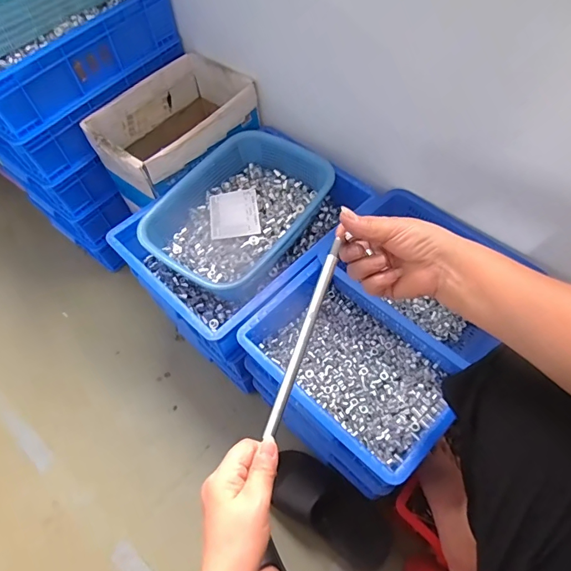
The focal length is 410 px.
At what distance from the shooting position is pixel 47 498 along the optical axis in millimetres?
817

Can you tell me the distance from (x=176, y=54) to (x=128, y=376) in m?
0.717

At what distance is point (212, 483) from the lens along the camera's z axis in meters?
0.363

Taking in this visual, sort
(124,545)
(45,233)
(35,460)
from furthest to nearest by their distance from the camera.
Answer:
1. (45,233)
2. (35,460)
3. (124,545)

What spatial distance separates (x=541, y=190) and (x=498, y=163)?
0.077 meters

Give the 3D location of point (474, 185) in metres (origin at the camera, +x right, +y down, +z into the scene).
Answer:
(0.318, -0.167, 0.698)

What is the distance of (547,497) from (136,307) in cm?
89.2

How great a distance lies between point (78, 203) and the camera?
35.52 inches

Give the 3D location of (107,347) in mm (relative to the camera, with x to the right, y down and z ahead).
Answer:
(-417, 146, 970)

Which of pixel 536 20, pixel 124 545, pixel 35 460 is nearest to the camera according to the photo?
pixel 536 20

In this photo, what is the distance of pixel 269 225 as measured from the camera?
77.0cm

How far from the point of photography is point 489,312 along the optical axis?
370 millimetres

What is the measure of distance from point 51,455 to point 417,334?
77.5 centimetres

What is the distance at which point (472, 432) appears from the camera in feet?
1.442

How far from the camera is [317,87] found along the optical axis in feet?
2.525

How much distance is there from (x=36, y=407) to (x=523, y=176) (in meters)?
1.036

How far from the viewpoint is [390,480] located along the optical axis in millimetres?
513

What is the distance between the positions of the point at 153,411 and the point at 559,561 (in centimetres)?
74.2

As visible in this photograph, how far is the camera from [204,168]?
32.43 inches

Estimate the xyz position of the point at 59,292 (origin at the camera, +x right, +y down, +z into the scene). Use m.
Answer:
(-0.578, 0.019, 1.062)

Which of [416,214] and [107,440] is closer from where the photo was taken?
[416,214]

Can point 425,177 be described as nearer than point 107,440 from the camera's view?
Yes
